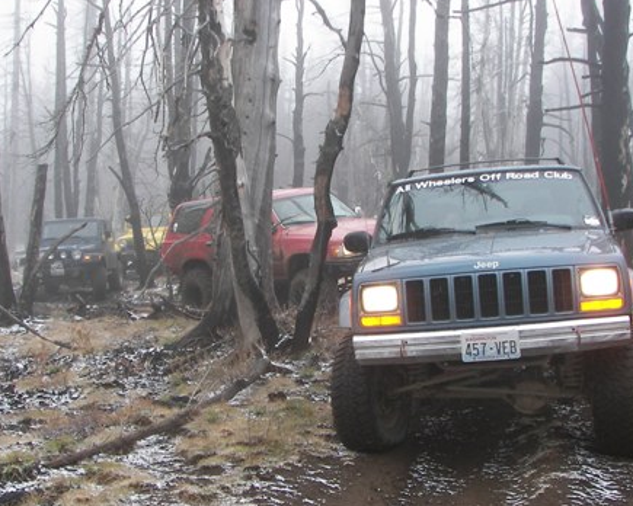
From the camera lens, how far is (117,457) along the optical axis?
5.70 metres

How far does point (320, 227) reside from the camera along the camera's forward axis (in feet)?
27.9

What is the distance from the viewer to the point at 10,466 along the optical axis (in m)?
5.25

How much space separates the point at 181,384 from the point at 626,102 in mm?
9131

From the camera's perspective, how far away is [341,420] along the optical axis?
537 centimetres

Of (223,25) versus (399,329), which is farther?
(223,25)

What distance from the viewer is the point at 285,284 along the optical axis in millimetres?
12156

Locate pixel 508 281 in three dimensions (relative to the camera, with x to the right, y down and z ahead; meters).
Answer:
(1.14, 0.17, 4.90)

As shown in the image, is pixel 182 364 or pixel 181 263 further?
pixel 181 263

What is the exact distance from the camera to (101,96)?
36.8 metres

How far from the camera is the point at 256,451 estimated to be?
5.67 metres

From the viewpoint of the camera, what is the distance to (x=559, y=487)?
4594mm

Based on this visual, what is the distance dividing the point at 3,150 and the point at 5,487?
72661mm

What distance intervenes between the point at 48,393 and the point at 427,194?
4.70m

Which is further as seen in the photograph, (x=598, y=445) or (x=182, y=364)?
(x=182, y=364)

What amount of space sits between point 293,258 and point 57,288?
8.68m

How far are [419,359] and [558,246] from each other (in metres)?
1.13

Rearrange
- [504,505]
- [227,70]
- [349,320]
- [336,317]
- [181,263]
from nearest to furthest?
1. [504,505]
2. [349,320]
3. [227,70]
4. [336,317]
5. [181,263]

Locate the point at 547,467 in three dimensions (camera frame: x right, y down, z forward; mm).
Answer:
(1398, 1296, 4969)

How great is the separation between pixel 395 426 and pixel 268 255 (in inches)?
171

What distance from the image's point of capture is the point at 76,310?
15608mm

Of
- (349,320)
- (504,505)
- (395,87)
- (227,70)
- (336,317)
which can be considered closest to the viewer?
(504,505)

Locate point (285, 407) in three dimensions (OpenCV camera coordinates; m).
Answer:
(-0.25, 1.28, 6.84)
